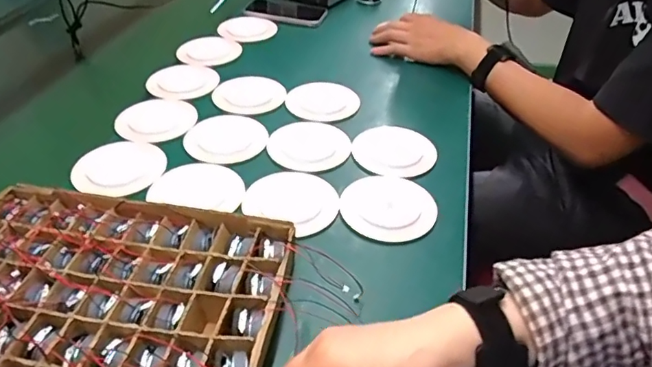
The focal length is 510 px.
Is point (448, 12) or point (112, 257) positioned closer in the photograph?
point (112, 257)

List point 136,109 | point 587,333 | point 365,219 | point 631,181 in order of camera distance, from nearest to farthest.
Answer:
point 587,333
point 365,219
point 136,109
point 631,181

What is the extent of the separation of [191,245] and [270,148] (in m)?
0.20

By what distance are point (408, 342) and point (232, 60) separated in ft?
1.99

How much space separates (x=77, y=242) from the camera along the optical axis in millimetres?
441

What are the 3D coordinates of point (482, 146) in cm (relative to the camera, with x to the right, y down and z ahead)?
(26.8, -6.4, 87.3)

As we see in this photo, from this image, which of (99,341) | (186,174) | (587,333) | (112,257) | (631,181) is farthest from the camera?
(631,181)

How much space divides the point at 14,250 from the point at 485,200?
0.64 m

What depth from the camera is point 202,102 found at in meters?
0.70

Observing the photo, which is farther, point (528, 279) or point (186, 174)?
point (186, 174)

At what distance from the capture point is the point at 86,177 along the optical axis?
0.56 m

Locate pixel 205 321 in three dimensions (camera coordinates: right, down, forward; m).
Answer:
(-0.098, 0.111, 0.411)

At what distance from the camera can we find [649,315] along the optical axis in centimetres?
30.5

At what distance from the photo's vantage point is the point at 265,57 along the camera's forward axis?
0.84 meters

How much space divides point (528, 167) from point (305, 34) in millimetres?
437

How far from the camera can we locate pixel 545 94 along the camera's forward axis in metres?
0.69

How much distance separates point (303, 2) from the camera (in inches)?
39.31

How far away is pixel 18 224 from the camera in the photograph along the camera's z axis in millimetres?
456

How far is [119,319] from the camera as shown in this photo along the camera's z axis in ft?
1.27

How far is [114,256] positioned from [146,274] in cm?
3.3

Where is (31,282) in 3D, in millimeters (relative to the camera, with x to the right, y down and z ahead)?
(-237, 79, 408)

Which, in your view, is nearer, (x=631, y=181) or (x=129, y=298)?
(x=129, y=298)

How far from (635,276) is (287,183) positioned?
0.35 meters
